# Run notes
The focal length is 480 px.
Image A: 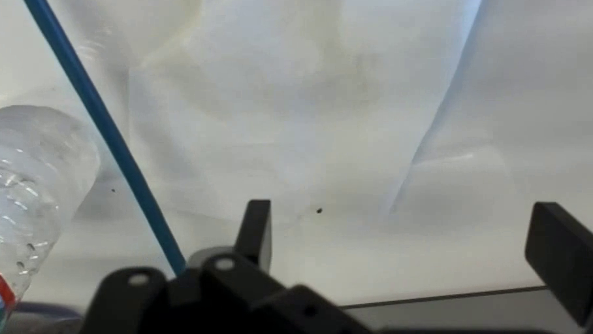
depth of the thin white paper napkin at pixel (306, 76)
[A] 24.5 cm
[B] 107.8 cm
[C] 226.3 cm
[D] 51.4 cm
A

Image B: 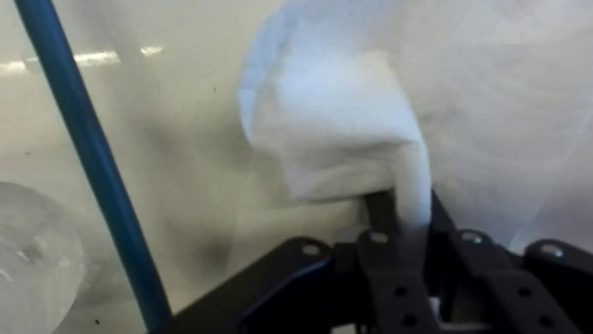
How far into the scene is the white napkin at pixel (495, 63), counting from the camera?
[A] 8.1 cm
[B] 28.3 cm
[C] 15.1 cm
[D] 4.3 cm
C

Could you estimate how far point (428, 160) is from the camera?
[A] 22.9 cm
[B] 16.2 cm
B

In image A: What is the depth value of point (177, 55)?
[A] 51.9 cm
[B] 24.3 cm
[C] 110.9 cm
B

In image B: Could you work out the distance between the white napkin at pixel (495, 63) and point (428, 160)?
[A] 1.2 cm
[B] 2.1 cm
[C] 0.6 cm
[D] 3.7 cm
D

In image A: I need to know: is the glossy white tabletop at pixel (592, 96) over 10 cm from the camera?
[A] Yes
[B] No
A

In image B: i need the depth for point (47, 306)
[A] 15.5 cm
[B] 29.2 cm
A

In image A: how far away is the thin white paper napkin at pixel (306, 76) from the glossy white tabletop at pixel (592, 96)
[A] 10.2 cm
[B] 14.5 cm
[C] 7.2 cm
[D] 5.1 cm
B

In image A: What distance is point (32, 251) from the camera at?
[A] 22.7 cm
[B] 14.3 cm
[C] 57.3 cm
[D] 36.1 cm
A

